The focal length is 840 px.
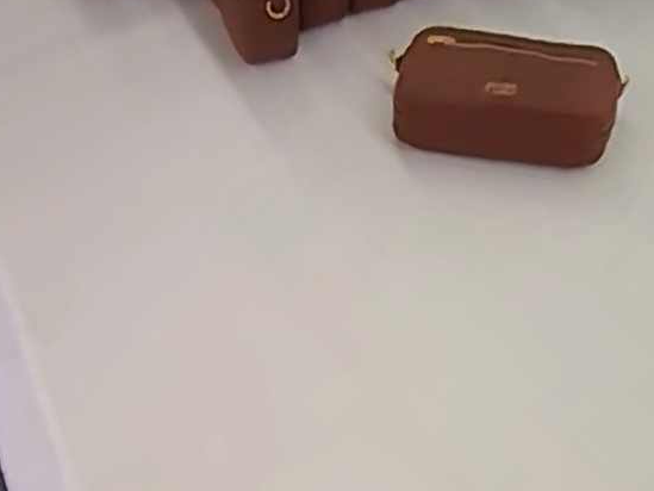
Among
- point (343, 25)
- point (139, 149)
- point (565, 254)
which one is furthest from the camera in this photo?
point (343, 25)

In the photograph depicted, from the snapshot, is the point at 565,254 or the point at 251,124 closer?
the point at 565,254

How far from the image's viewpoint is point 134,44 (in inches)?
35.97

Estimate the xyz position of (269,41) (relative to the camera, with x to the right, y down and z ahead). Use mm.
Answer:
(-58, -208, 844)

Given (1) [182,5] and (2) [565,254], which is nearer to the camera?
(2) [565,254]

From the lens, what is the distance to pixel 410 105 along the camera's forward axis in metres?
0.767

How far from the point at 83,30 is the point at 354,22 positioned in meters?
0.311

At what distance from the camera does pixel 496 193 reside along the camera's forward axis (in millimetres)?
744

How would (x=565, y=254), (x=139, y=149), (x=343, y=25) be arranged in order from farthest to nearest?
(x=343, y=25)
(x=139, y=149)
(x=565, y=254)

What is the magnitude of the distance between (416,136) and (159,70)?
0.960 ft

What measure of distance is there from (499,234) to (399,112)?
146 mm

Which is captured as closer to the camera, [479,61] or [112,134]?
[479,61]

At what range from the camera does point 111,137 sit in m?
0.816

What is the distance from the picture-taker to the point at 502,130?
2.426 feet

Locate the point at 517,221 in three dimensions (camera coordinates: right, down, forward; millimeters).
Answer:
(164, -22, 731)

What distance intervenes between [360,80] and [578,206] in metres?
0.243

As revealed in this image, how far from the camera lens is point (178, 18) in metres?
0.930

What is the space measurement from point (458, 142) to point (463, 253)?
4.14 inches

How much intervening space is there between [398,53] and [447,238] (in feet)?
0.656

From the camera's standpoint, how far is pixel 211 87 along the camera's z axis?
839 millimetres

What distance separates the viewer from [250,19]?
81.8cm

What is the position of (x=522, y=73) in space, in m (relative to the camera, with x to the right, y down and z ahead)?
(0.168, -0.149, 0.724)

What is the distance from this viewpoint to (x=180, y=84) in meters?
0.850
